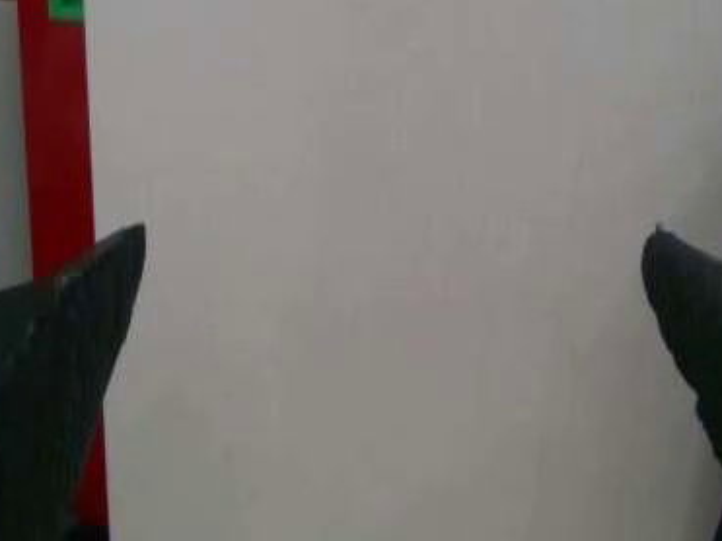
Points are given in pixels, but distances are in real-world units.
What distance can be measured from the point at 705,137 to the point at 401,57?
0.599 ft

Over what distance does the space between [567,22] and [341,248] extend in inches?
6.96

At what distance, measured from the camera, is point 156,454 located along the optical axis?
1.639 feet

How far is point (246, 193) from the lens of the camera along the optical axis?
17.10 inches

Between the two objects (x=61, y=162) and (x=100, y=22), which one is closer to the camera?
(x=100, y=22)

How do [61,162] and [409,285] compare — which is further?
[61,162]

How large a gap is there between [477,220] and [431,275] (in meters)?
0.041

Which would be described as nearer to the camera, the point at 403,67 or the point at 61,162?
the point at 403,67

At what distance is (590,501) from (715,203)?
0.554 ft

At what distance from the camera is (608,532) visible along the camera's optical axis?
44.3 cm

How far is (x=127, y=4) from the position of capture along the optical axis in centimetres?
41.8

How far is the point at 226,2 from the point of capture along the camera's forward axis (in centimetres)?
40.6

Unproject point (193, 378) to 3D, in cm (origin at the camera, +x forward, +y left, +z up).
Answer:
(47.7, 12.6, -6.1)

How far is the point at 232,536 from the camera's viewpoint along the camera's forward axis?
50.4 cm

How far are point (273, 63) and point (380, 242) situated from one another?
0.372 ft

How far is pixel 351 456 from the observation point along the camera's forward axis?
46.7cm

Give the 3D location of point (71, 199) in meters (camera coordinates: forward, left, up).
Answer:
(0.610, 0.285, 0.052)

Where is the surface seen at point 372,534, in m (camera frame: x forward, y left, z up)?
(0.479, -0.009, -0.149)

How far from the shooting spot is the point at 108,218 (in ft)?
1.504

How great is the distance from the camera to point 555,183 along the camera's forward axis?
39.6cm

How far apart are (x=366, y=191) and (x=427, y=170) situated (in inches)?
1.62
